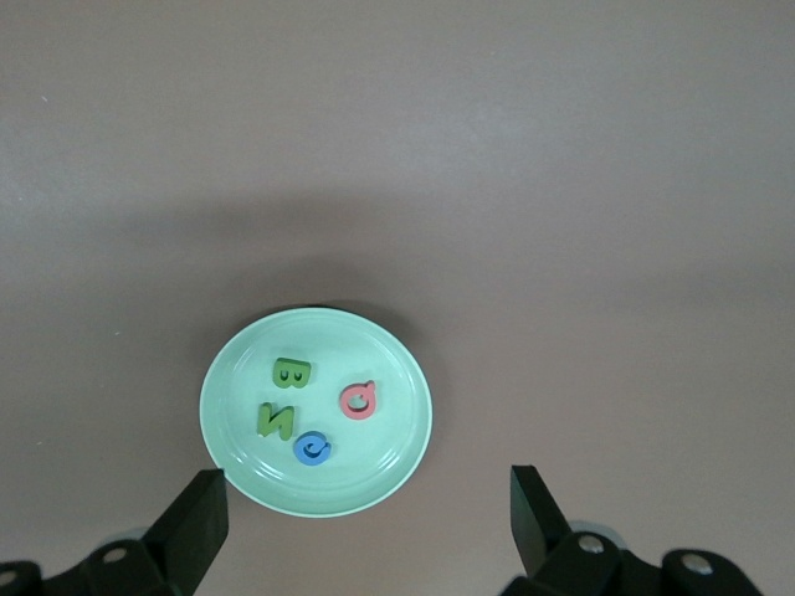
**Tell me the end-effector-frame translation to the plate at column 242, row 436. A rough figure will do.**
13 cm left / 9 cm down / 26 cm forward

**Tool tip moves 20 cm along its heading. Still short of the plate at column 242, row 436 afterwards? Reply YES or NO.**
YES

